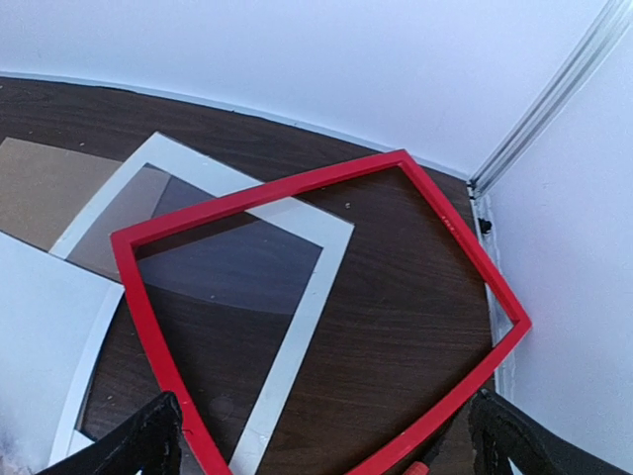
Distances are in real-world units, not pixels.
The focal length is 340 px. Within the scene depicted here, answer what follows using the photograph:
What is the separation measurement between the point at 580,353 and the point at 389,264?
27.4cm

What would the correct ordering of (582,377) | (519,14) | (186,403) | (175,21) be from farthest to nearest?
(175,21), (519,14), (582,377), (186,403)

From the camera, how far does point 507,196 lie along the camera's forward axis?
1.713ft

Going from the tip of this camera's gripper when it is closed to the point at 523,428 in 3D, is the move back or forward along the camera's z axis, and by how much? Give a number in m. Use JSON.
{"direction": "back", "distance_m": 0.029}

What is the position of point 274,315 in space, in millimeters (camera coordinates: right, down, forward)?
(-48, 82, 337)

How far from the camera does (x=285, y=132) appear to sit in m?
0.489

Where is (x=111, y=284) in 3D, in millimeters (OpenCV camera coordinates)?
(-216, 50, 296)

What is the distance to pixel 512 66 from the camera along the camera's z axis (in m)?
0.402

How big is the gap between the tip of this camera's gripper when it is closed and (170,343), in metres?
0.251

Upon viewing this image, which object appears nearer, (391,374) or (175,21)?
(391,374)

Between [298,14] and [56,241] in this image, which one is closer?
[56,241]

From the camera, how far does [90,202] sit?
0.336 meters

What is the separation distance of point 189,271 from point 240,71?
12.46 inches

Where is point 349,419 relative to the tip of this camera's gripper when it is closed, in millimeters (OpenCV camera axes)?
(26, 127, 206)

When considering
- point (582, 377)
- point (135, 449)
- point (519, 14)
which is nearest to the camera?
point (135, 449)

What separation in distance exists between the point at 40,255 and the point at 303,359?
315 mm

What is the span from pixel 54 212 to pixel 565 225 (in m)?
0.663

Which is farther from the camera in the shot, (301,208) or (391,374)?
(301,208)

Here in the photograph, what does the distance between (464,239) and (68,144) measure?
0.586 meters

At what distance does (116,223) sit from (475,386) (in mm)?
450

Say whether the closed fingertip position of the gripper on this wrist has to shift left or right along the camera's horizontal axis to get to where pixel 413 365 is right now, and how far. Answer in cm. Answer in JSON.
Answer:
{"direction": "right", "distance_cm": 10.2}

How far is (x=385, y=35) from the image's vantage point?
400 millimetres

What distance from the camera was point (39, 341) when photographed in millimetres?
239

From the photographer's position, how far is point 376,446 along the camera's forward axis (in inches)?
11.32

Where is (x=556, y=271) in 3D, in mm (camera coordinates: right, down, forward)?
(323, 50, 381)

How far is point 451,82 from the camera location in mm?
446

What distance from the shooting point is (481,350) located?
38.0cm
